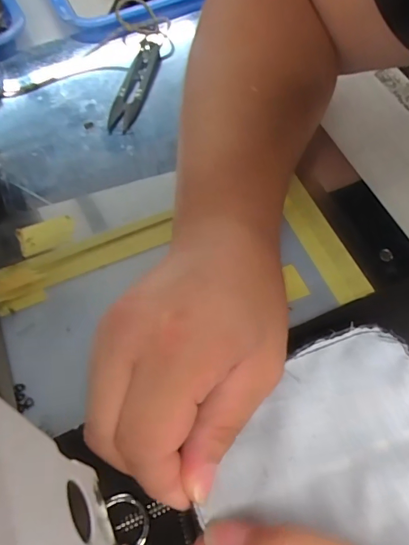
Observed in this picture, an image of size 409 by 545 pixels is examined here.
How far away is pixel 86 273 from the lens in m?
0.284

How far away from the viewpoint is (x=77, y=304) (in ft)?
0.895

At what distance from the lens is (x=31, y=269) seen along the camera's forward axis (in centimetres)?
28.6

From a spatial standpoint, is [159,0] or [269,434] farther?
[159,0]

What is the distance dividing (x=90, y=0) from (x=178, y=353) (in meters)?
0.494

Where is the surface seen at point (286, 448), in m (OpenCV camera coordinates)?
(0.040, 0.085, 0.196)

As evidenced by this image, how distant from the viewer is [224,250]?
0.633ft

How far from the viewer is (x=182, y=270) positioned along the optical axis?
17.6cm

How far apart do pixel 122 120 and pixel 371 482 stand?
12.42 inches

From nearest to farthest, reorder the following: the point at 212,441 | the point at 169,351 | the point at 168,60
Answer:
the point at 169,351, the point at 212,441, the point at 168,60

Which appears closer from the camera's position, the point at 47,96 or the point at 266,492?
the point at 266,492

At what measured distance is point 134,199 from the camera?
1.022 ft

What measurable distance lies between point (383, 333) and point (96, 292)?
17.9 centimetres

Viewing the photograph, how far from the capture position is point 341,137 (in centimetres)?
35.7

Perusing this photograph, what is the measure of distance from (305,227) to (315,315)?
67 mm

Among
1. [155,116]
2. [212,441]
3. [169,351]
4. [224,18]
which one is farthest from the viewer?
[155,116]

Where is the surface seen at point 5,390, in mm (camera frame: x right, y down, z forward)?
(-119, 70, 249)

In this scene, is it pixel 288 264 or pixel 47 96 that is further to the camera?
pixel 47 96

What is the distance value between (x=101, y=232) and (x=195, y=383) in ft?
0.576

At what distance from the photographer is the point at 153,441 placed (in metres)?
0.150

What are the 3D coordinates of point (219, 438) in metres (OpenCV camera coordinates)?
(0.007, 0.072, 0.176)

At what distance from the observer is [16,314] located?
273 mm

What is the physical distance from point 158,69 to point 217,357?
0.310 metres
